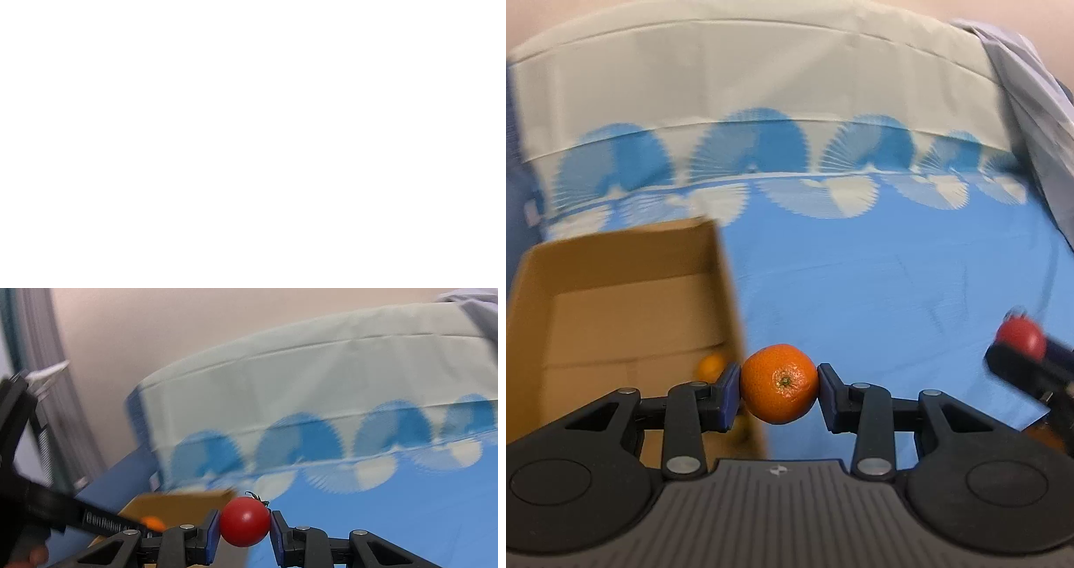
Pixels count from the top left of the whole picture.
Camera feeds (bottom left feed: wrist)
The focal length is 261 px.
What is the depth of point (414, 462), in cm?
60.5
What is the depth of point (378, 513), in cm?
49.8
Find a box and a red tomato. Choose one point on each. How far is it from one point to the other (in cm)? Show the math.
Box: at (179, 504), depth ~ 59.0 cm
Red tomato: at (246, 522), depth ~ 13.2 cm
Offset in the image plane ~ 17.4 cm
Depth offset = 59.0 - 13.2 = 45.8 cm
Distance = sqrt(offset in the image plane**2 + depth offset**2) = sqrt(17.4**2 + 45.8**2) = 49.0 cm
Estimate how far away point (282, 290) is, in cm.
73.8
